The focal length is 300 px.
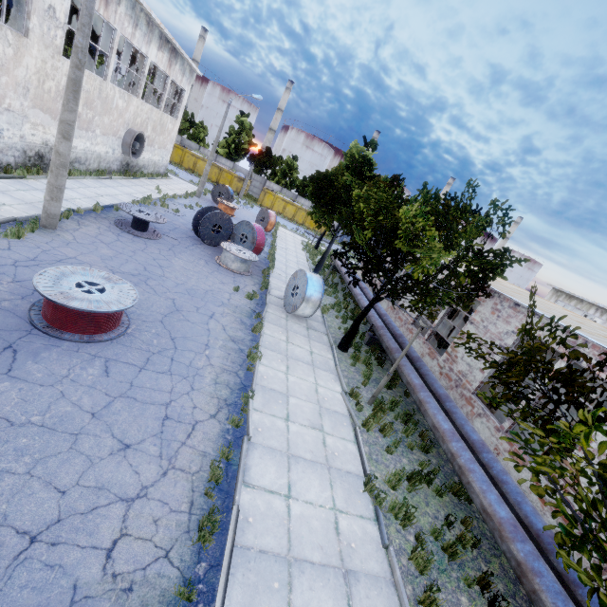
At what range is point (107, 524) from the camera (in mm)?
4215

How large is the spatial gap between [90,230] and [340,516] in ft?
43.2

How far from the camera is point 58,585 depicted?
3.51 metres

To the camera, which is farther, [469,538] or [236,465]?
[469,538]

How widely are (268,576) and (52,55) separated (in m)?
20.4

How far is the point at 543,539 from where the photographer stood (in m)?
6.25

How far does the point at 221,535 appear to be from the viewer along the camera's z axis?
4727 mm

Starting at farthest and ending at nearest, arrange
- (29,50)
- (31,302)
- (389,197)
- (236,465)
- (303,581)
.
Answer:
(29,50) → (389,197) → (31,302) → (236,465) → (303,581)

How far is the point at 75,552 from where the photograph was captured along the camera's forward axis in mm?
3820

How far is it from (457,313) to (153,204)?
20.6 meters

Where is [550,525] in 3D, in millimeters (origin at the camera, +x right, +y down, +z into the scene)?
(3272, 2946, 4020)

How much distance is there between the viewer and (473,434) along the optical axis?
8750 millimetres

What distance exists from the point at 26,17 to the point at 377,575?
68.8 ft

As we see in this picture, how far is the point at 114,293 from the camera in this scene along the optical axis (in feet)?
24.7

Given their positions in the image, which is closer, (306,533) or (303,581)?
(303,581)

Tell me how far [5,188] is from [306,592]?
16.6 m

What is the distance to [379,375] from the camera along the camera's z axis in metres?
12.5

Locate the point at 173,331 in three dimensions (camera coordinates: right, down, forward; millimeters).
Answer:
(-3763, 807, 8758)

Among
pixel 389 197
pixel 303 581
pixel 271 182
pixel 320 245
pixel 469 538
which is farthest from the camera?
pixel 271 182

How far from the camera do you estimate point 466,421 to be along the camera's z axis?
923 cm

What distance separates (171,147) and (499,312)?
1245 inches

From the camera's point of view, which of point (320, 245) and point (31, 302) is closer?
point (31, 302)

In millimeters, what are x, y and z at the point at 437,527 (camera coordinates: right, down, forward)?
(2869, 4795, 6488)
